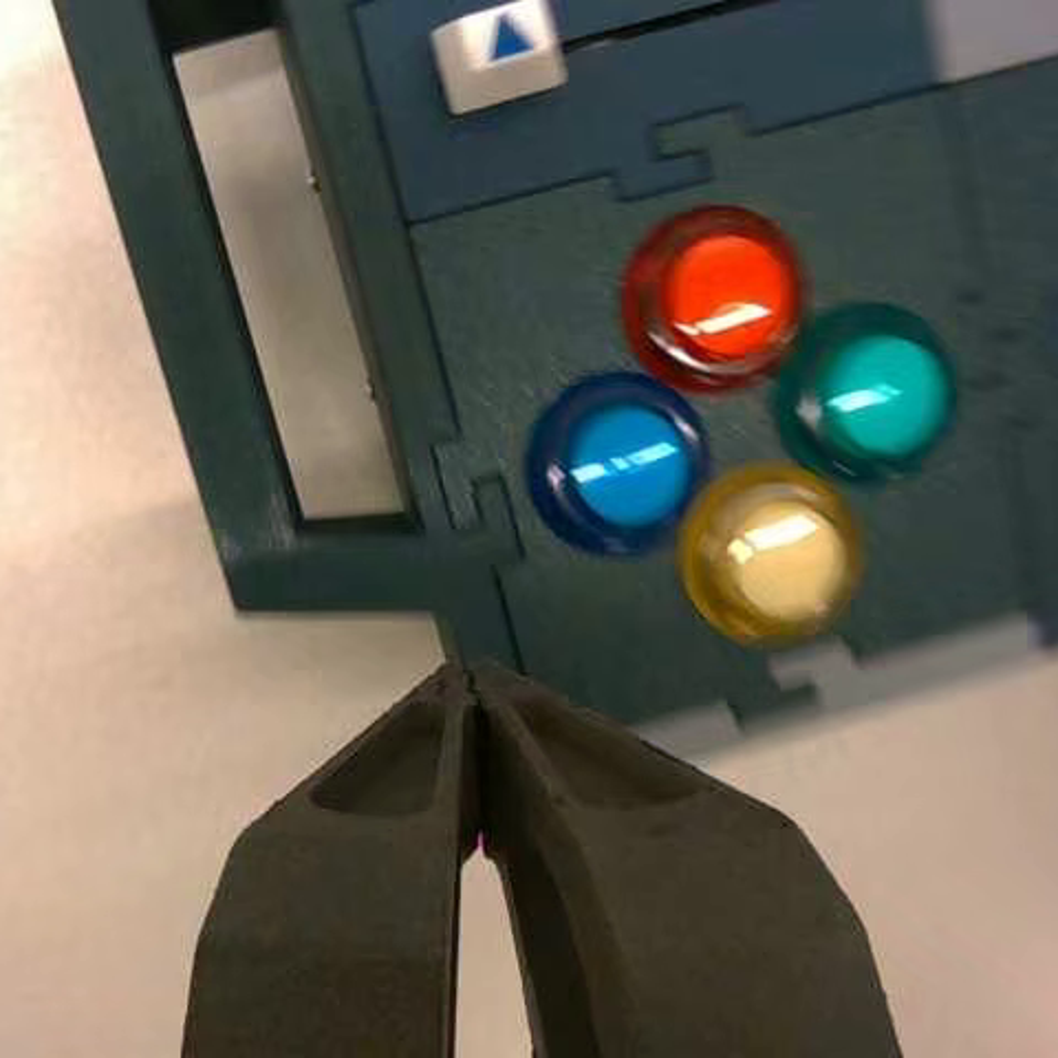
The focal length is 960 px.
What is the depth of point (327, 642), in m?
0.261
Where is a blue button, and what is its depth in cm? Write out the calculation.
Location: (627, 457)
Endpoints: (615, 409), (644, 525)
Size in pixels = sqrt((644 - 615)^2 + (525 - 409)^2) = 120 px
Real size ≈ 2.1 cm
Distance = focal length * real size / size in pixels = 960 * 2.1 / 120 = 16.8 cm
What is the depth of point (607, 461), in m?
0.163
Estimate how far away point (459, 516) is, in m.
0.170
